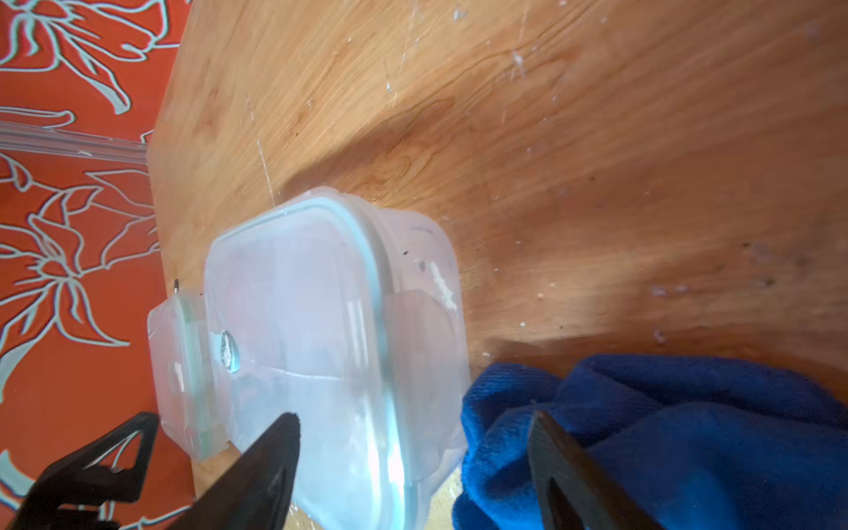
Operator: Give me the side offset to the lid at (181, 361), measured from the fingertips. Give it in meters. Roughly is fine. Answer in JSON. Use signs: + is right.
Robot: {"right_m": -0.23}
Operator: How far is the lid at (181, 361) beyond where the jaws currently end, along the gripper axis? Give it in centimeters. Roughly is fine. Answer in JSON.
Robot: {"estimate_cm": 15}
